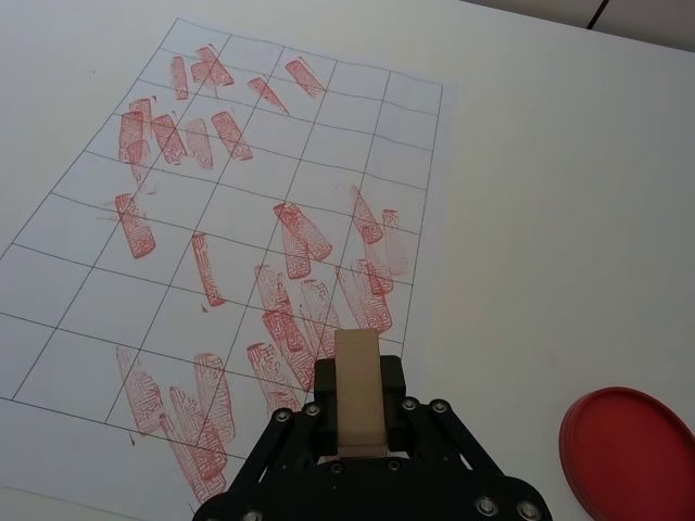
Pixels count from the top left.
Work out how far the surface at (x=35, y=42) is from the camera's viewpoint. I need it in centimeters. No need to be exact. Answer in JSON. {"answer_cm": 28}
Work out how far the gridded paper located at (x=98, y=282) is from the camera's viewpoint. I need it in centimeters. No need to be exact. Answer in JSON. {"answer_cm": 21}
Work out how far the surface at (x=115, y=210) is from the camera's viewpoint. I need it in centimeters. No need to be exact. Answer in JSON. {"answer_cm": 23}
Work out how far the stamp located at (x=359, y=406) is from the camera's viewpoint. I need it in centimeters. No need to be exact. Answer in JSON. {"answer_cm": 15}
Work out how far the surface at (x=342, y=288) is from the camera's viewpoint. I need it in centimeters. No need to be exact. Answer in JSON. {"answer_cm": 23}
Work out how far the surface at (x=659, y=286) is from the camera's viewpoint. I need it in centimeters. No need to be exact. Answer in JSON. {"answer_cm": 26}
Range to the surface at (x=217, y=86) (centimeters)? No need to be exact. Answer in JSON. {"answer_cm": 28}
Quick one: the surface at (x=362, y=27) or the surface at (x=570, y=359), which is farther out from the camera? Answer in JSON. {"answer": "surface at (x=362, y=27)"}
